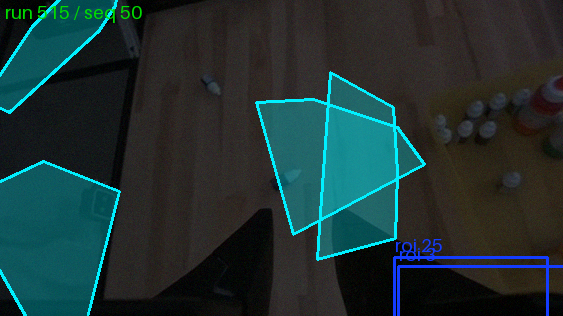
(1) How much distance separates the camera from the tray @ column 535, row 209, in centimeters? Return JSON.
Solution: {"result_cm": 43.5}
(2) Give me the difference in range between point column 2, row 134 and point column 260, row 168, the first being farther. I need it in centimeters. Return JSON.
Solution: {"result_cm": 139.9}
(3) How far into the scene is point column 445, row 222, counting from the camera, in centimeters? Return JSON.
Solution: {"result_cm": 45.5}
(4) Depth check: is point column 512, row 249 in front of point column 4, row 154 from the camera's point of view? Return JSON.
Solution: {"result": true}
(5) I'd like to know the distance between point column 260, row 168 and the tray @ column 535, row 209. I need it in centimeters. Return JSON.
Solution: {"result_cm": 37.0}
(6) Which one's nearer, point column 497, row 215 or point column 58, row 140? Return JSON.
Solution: {"result": "point column 497, row 215"}
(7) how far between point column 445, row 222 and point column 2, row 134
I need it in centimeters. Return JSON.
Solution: {"result_cm": 234.8}
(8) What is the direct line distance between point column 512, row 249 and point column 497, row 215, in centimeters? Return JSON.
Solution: {"result_cm": 4.3}
